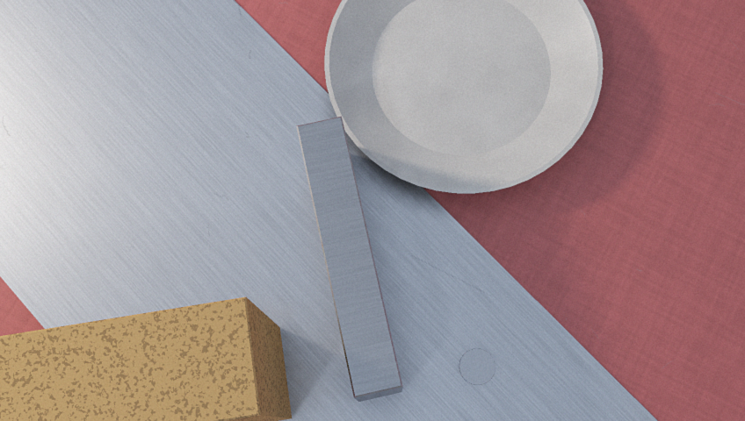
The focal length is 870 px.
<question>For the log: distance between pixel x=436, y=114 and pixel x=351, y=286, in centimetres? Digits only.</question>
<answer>14</answer>
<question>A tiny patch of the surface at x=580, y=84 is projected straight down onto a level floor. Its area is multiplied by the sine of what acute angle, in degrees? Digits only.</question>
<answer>58</answer>
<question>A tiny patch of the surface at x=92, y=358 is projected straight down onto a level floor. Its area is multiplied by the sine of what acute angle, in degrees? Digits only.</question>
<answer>90</answer>
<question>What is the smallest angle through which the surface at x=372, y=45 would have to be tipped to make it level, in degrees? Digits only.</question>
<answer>28</answer>
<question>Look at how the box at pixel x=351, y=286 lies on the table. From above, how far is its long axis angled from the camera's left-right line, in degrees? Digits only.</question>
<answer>77</answer>
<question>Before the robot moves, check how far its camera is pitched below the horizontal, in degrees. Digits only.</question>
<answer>76</answer>
